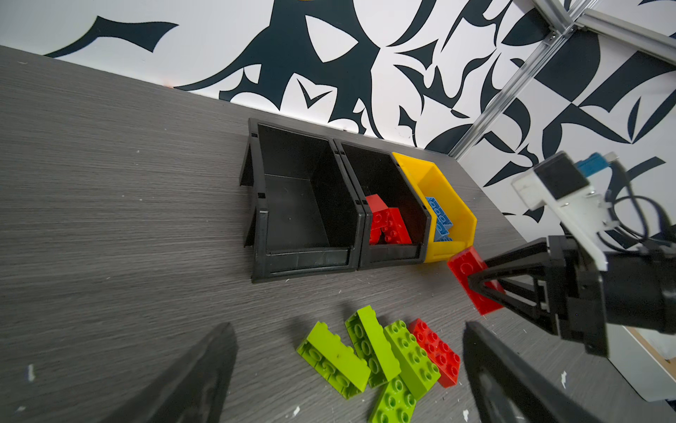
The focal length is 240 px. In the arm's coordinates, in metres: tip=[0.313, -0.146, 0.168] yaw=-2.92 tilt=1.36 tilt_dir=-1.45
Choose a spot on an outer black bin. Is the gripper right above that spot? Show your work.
Outer black bin: at (304, 234)
Where the gripper would land: (257, 422)
Gap right in the picture: about 0.011 m
Gap up in the picture: about 0.181 m
Picture right, in the arm's axes = (cos(yaw), sin(yaw)) = (cos(-2.92), sin(-2.92)) = (-0.976, -0.220)
Picture up, in the arm's axes = (-sin(yaw), cos(yaw)) = (0.220, -0.976)
Move = gap right * picture right + gap up * picture up = 0.011 * (-0.976, -0.220) + 0.181 * (0.220, -0.976) = (0.029, -0.179) m
Target = tip + move = (0.313, -0.146) + (0.029, -0.179) = (0.342, -0.325) m
Length of the move = sqrt(0.029^2 + (-0.179)^2) = 0.181 m
Lined up (within 0.02 m)? 0.181 >= 0.02, so no
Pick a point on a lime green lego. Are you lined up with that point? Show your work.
Lime green lego: at (341, 367)
Where the gripper would land: (257, 422)
Gap right in the picture: about 0.057 m
Gap up in the picture: about 0.032 m
Picture right, in the arm's axes = (cos(yaw), sin(yaw)) = (cos(-2.92), sin(-2.92)) = (-0.976, -0.220)
Picture up, in the arm's axes = (-sin(yaw), cos(yaw)) = (0.220, -0.976)
Move = gap right * picture right + gap up * picture up = 0.057 * (-0.976, -0.220) + 0.032 * (0.220, -0.976) = (-0.049, -0.044) m
Target = tip + move = (0.313, -0.146) + (-0.049, -0.044) = (0.264, -0.190) m
Length of the move = sqrt((-0.049)^2 + (-0.044)^2) = 0.066 m
Lined up (within 0.02 m)? 0.066 >= 0.02, so no
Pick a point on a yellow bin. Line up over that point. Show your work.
Yellow bin: at (428, 181)
Where the gripper would land: (257, 422)
Gap right in the picture: about 0.238 m
Gap up in the picture: about 0.360 m
Picture right, in the arm's axes = (cos(yaw), sin(yaw)) = (cos(-2.92), sin(-2.92)) = (-0.976, -0.220)
Picture up, in the arm's axes = (-sin(yaw), cos(yaw)) = (0.220, -0.976)
Move = gap right * picture right + gap up * picture up = 0.238 * (-0.976, -0.220) + 0.360 * (0.220, -0.976) = (-0.153, -0.404) m
Target = tip + move = (0.313, -0.146) + (-0.153, -0.404) = (0.160, -0.550) m
Length of the move = sqrt((-0.153)^2 + (-0.404)^2) = 0.432 m
Lined up before the move (within 0.02 m)? 0.432 >= 0.02, so no
